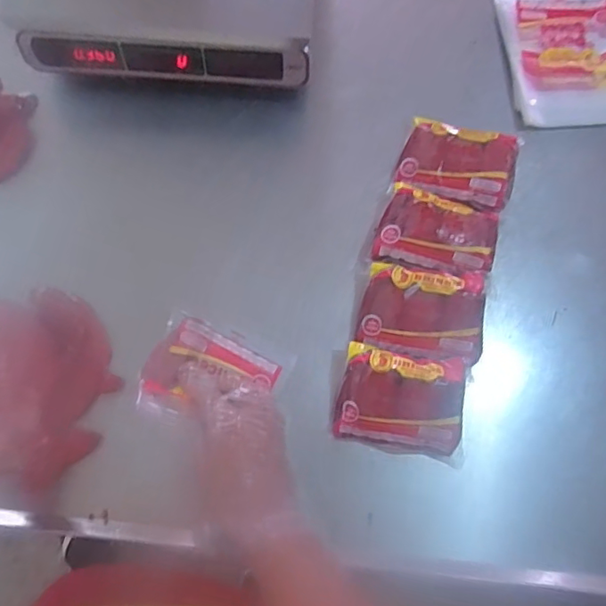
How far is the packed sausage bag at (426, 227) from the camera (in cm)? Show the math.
Edge pixels: (376, 226), (496, 247)
Physical size ≈ 14.2 cm
Apparent size = √((496 − 376)² + (247 − 226)²) = 122 px
Focal length ≈ 550 px
Depth = focal length × physical size / apparent size = 550 × 14.2 / 122 = 64.0 cm
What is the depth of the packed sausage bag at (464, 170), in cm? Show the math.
Edge pixels: (400, 153), (514, 175)
Physical size ≈ 14.0 cm
Apparent size = √((514 − 400)² + (175 − 153)²) = 116 px
Depth = focal length × physical size / apparent size = 550 × 14.0 / 116 = 66.4 cm
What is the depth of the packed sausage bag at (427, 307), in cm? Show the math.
Edge pixels: (358, 304), (483, 323)
Physical size ≈ 14.0 cm
Apparent size = √((483 − 358)² + (323 − 304)²) = 126 px
Depth = focal length × physical size / apparent size = 550 × 14.0 / 126 = 61.1 cm
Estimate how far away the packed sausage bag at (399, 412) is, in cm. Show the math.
Edge pixels: (336, 394), (462, 415)
Physical size ≈ 13.6 cm
Apparent size = √((462 − 336)² + (415 − 394)²) = 128 px
Depth = focal length × physical size / apparent size = 550 × 13.6 / 128 = 58.4 cm
